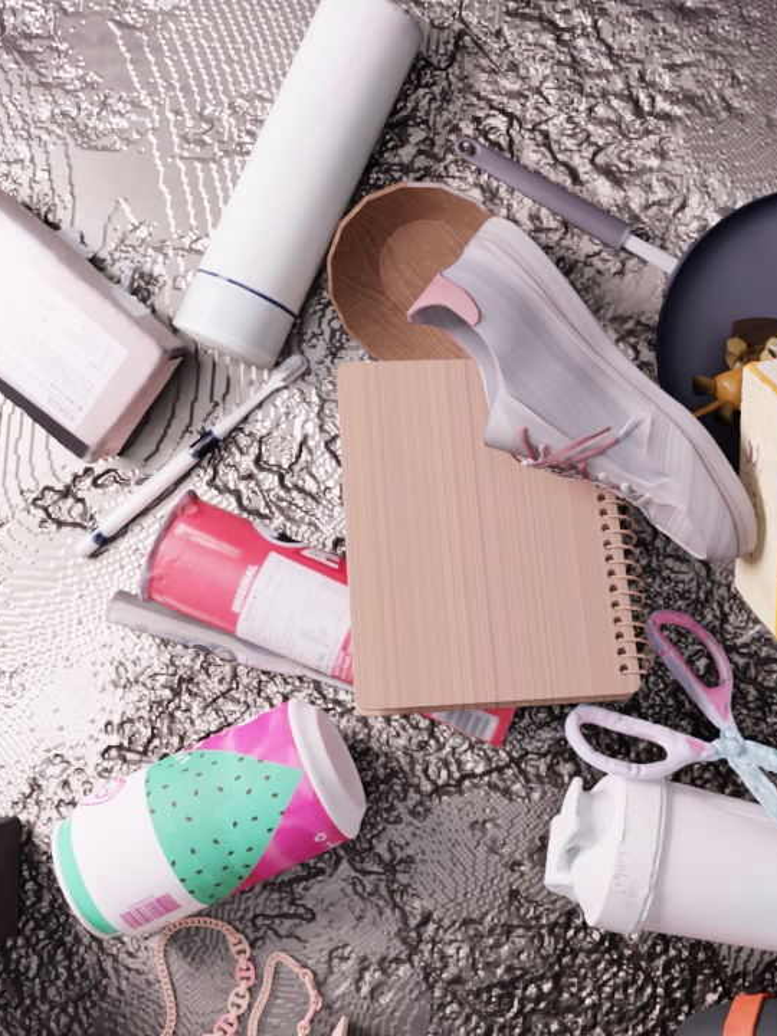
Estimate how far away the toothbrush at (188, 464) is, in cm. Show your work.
Edges: (77, 555), (303, 356)
Actual span parallel to the image plane ≈ 18.6 cm
Span in pixels = √((303 - 77)² + (555 - 356)²) = 301 px
Focal length ≈ 1320 px
Depth = focal length · actual span / span in pixels = 1320 · 18.6 / 301 = 81.6 cm
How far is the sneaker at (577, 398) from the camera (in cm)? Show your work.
Edges: (453, 261), (729, 561)
Actual span parallel to the image plane ≈ 22.5 cm
Span in pixels = √((729 - 453)² + (561 - 261)²) = 408 px
Depth = focal length · actual span / span in pixels = 1320 · 22.5 / 408 = 72.8 cm
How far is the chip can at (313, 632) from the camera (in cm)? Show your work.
Edges: (149, 554), (515, 711)
Actual span parallel to the image plane ≈ 23.6 cm
Span in pixels = √((515 - 149)² + (711 - 554)²) = 398 px
Depth = focal length · actual span / span in pixels = 1320 · 23.6 / 398 = 78.3 cm
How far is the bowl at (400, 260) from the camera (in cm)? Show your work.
Edges: (410, 182), (410, 360)
Actual span parallel to the image plane ≈ 10.8 cm
Span in pixels = 360 - 182 = 178 px
Depth = focal length · actual span / span in pixels = 1320 · 10.8 / 178 = 80.1 cm
